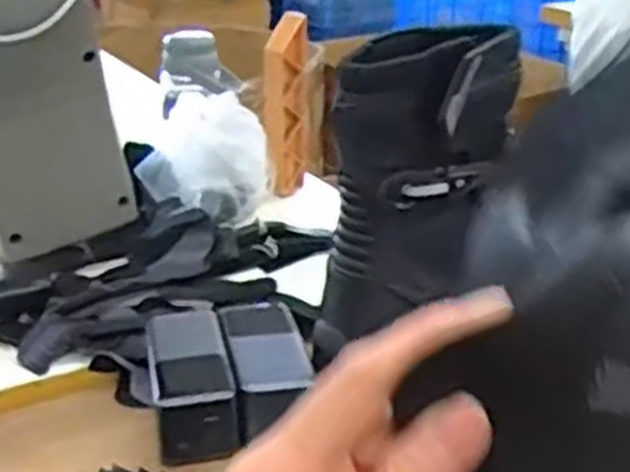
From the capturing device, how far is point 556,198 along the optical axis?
32.9cm

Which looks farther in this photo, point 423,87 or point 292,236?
point 292,236

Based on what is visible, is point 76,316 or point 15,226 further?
point 15,226

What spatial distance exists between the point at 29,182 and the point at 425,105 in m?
0.45

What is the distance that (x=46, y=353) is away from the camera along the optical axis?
2.492ft

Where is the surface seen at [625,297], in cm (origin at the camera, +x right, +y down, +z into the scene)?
(8.2, 1.6, 25.0)

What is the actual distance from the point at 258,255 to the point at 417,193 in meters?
0.33

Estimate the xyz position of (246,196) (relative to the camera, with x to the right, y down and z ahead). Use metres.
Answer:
(-0.075, -0.043, 1.027)

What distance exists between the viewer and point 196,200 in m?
0.98

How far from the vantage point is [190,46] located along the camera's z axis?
3.692 feet

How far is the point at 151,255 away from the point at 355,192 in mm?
321

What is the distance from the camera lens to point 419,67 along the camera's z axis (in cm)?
60.0

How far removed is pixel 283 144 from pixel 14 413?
0.47 m

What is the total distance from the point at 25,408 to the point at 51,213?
0.835ft

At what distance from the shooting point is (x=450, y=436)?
252 millimetres

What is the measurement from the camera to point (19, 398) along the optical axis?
732 millimetres

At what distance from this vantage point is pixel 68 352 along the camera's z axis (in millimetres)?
766

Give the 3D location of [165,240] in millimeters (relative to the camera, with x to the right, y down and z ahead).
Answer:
(-147, 5, 930)

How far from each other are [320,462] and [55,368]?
1.790ft

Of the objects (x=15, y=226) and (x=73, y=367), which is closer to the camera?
(x=73, y=367)

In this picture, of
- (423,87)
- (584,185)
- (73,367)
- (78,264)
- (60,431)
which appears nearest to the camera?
(584,185)

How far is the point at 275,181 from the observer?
3.588 feet

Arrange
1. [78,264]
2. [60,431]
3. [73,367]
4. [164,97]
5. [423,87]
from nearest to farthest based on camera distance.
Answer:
1. [423,87]
2. [60,431]
3. [73,367]
4. [78,264]
5. [164,97]
